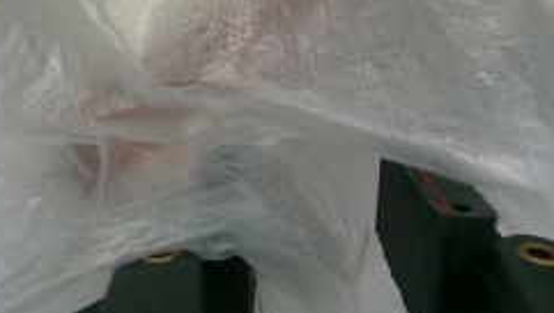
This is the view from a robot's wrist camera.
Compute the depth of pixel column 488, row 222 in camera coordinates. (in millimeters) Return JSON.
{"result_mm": 74}
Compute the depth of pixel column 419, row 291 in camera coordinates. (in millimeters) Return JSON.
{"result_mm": 83}
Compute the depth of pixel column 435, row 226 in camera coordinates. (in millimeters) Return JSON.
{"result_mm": 76}
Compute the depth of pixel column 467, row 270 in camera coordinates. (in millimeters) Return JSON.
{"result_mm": 76}
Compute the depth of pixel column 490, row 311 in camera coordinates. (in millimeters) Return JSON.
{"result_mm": 73}
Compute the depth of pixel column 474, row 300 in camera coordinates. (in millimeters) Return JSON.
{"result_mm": 77}
